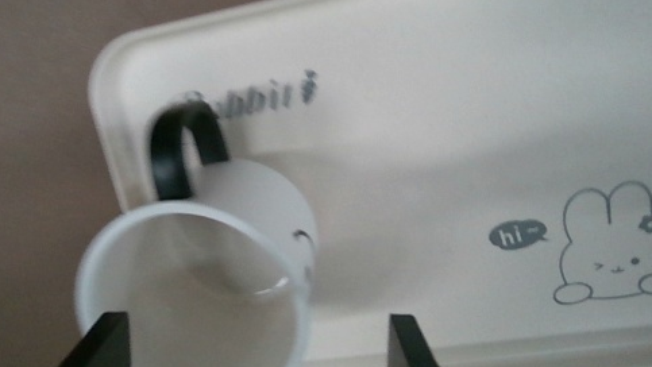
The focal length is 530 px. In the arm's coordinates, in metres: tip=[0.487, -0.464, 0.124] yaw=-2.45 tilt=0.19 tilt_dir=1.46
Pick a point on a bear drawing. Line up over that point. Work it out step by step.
Bear drawing: pixel (610, 247)
Going straight down, the gripper lands at: (301, 219)
Offset right in the picture ≈ 0.156 m
Offset up in the picture ≈ -0.009 m
Picture right, in the arm's axes = (cos(yaw), sin(yaw)) = (cos(-2.45), sin(-2.45)) = (-0.770, -0.638)
Picture up, in the arm's axes = (-sin(yaw), cos(yaw)) = (0.638, -0.770)
Move = offset right × picture right + offset up × picture up = 0.156 × (-0.770, -0.638) + (-0.009) × (0.638, -0.770) = (-0.126, -0.093) m
Target = tip + move = (0.487, -0.464) + (-0.126, -0.093) = (0.361, -0.557) m
Length of the move = √((-0.126)² + (-0.093)²) = 0.157 m
Lined up before moving (within 0.02 m)? 0.157 ≥ 0.02, so no
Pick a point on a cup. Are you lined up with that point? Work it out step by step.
Cup: pixel (197, 316)
Going straight down, the gripper lands at: (301, 219)
Offset right in the picture ≈ -0.049 m
Offset up in the picture ≈ -0.041 m
Picture right, in the arm's axes = (cos(yaw), sin(yaw)) = (cos(-2.45), sin(-2.45)) = (-0.770, -0.638)
Picture up, in the arm's axes = (-sin(yaw), cos(yaw)) = (0.638, -0.770)
Move = offset right × picture right + offset up × picture up = -0.049 × (-0.770, -0.638) + (-0.041) × (0.638, -0.770) = (0.012, 0.063) m
Target = tip + move = (0.487, -0.464) + (0.012, 0.063) = (0.499, -0.401) m
Length of the move = √(0.012² + 0.063²) = 0.064 m
Lined up (within 0.02 m)? 0.064 ≥ 0.02, so no
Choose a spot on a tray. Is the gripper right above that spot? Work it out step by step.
Tray: pixel (460, 93)
Going straight down, the gripper lands at: (301, 219)
Offset right in the picture ≈ 0.078 m
Offset up in the picture ≈ 0.068 m
Picture right, in the arm's axes = (cos(yaw), sin(yaw)) = (cos(-2.45), sin(-2.45)) = (-0.770, -0.638)
Picture up, in the arm's axes = (-sin(yaw), cos(yaw)) = (0.638, -0.770)
Move = offset right × picture right + offset up × picture up = 0.078 × (-0.770, -0.638) + 0.068 × (0.638, -0.770) = (-0.017, -0.102) m
Target = tip + move = (0.487, -0.464) + (-0.017, -0.102) = (0.470, -0.566) m
Length of the move = √((-0.017)² + (-0.102)²) = 0.103 m
Lined up (within 0.02 m)? 0.103 ≥ 0.02, so no
